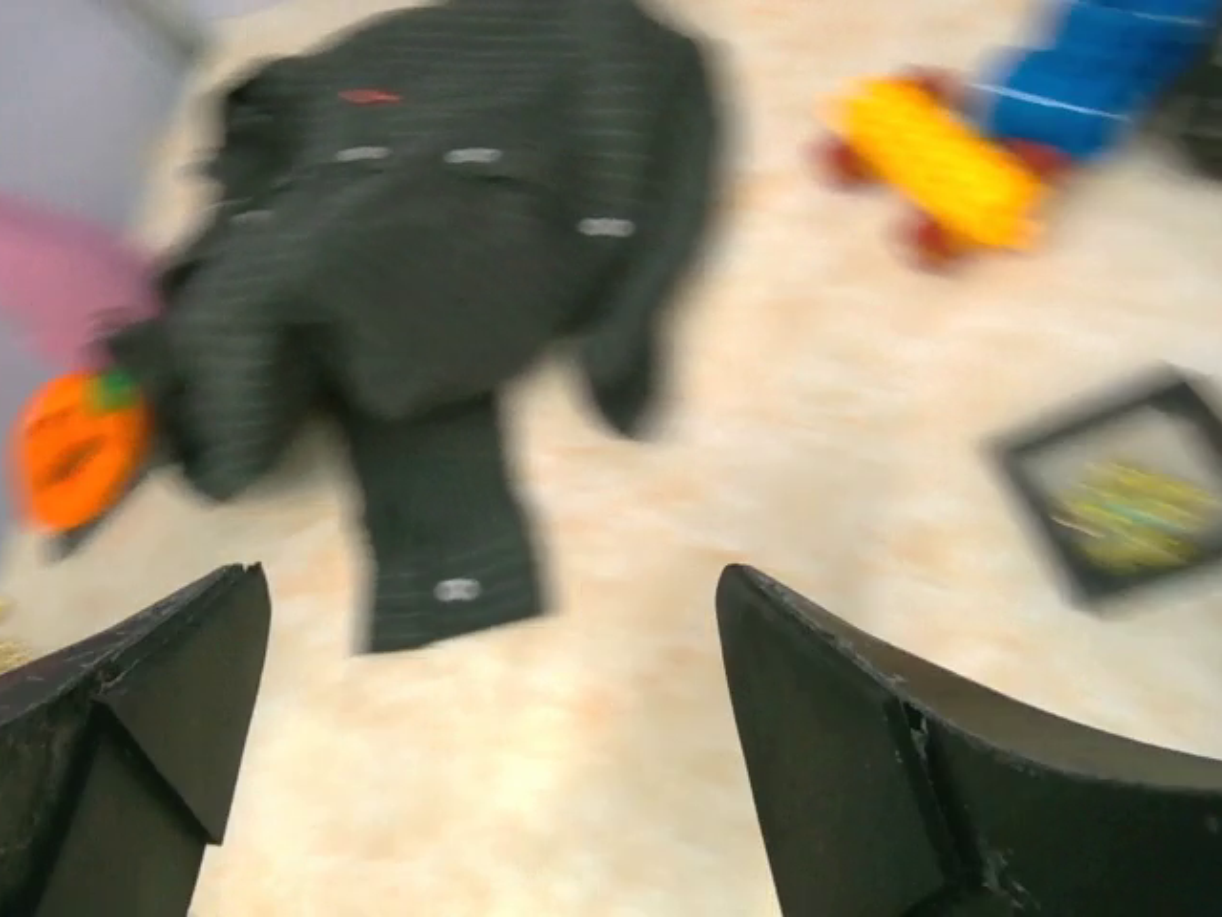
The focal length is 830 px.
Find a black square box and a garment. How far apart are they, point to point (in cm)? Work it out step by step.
Black square box: at (1150, 495), depth ~ 29.6 cm
Garment: at (463, 170), depth ~ 45.2 cm
Difference across the image ~ 31.0 cm
Depth difference = 45.2 - 29.6 = 15.6 cm
Distance = sqrt(difference across the image**2 + depth difference**2) = sqrt(31.0**2 + 15.6**2) = 34.7 cm
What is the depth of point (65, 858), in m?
0.081
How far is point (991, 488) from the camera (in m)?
0.333
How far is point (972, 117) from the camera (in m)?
0.363
